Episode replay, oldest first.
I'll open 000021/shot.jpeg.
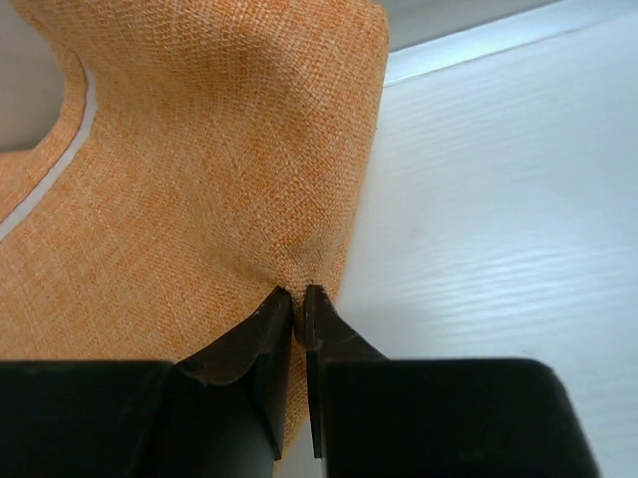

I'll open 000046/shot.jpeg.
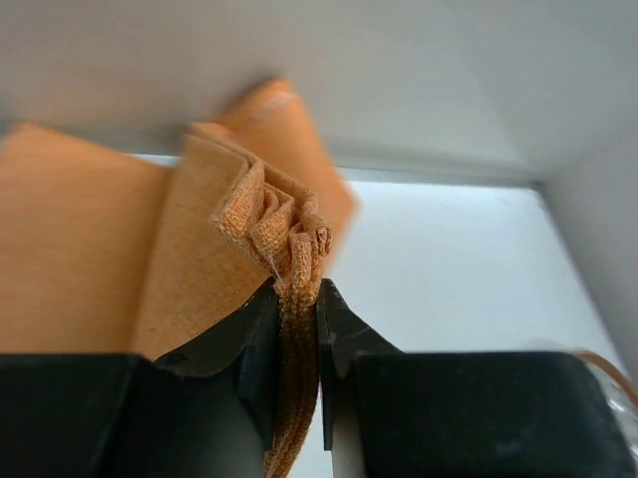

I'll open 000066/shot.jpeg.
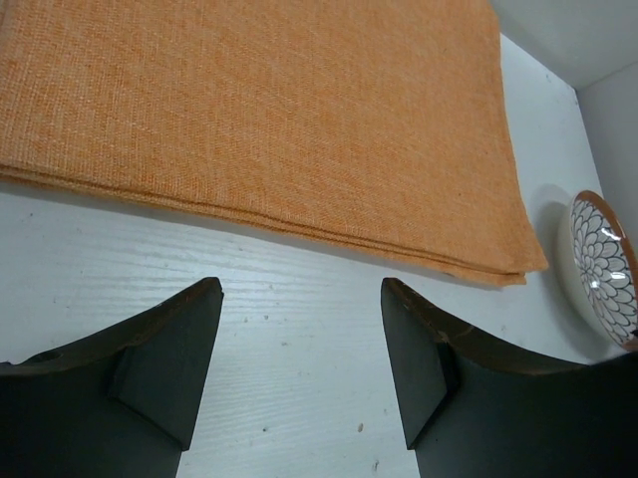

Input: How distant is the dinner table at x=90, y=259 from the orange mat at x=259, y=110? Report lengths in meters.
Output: roughly 0.141m
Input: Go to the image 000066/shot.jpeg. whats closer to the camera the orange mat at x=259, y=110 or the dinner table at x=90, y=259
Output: the dinner table
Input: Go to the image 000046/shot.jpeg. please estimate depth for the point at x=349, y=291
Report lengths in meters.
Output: roughly 0.395m
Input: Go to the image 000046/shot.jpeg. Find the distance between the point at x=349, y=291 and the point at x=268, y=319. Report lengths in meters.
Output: roughly 0.298m
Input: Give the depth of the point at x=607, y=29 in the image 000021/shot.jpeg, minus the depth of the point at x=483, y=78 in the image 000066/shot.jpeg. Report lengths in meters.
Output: -0.273m
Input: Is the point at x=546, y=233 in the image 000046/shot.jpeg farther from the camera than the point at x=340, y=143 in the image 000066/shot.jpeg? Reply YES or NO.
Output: YES
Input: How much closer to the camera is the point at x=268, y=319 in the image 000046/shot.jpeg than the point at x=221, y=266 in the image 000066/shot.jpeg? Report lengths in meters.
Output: 0.128m
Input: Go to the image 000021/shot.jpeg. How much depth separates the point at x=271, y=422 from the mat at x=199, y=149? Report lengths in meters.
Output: roughly 0.087m
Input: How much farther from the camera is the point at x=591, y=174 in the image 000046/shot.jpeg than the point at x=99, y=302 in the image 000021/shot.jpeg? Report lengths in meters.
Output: 0.460m
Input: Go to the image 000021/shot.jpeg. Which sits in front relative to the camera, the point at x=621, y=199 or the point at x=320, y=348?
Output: the point at x=320, y=348
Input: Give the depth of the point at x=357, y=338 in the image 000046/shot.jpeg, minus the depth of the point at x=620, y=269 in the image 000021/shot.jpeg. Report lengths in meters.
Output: -0.075m
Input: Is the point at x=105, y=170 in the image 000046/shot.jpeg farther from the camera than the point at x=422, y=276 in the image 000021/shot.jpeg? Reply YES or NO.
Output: YES
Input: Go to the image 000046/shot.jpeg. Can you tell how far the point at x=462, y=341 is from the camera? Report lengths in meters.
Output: roughly 0.440m
